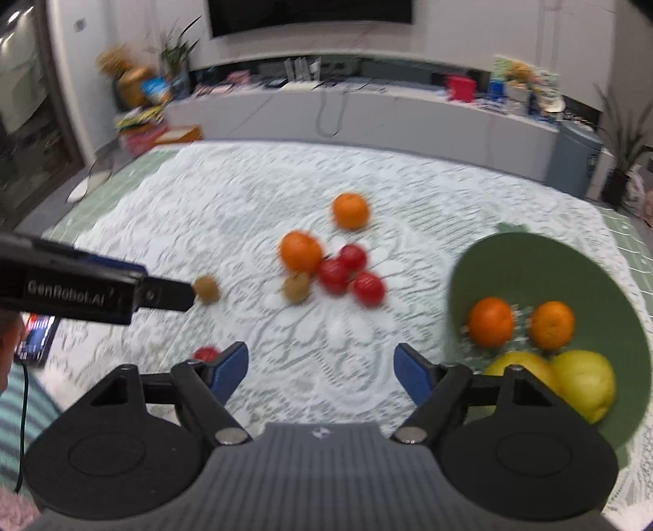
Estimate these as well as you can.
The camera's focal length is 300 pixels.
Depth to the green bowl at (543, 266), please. 224 mm.
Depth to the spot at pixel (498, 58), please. 1093 mm.
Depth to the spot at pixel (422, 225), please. 364 mm.
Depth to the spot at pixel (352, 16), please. 1138 mm.
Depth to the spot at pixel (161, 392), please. 76 mm.
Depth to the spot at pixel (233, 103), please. 1539 mm.
